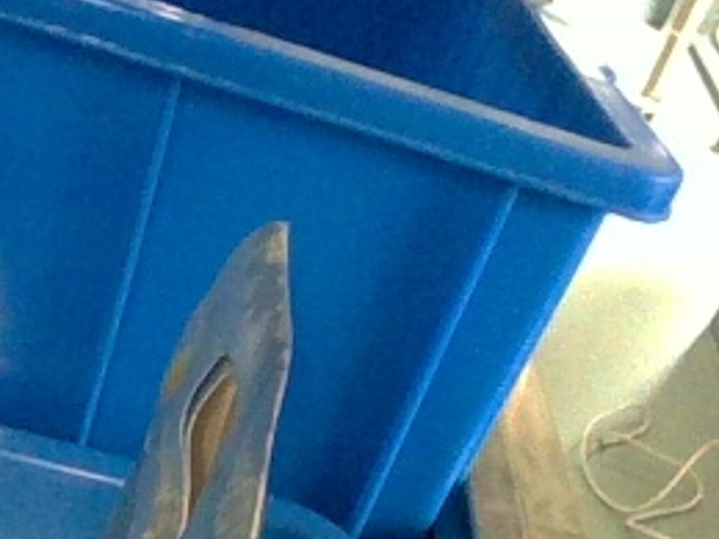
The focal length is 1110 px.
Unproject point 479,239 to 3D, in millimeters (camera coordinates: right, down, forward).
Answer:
(34, -8, 332)

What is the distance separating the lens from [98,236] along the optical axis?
32.6 centimetres

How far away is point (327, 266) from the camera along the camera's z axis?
335 millimetres

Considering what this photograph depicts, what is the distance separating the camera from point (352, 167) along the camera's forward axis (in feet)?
1.049

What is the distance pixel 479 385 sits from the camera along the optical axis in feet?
1.178

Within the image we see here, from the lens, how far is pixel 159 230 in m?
0.326

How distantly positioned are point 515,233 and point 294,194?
0.215ft

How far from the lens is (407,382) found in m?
0.356

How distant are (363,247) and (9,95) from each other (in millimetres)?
111

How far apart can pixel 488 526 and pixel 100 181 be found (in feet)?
0.609

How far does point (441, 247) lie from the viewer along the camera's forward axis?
33.3 centimetres

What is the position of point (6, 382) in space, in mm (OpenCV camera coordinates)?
(-115, 37, 350)

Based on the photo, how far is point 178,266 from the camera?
33.2cm

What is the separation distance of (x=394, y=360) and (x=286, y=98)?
0.309ft

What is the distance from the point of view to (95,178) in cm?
31.8

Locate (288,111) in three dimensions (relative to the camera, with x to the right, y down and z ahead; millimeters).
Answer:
(-20, -43, 311)
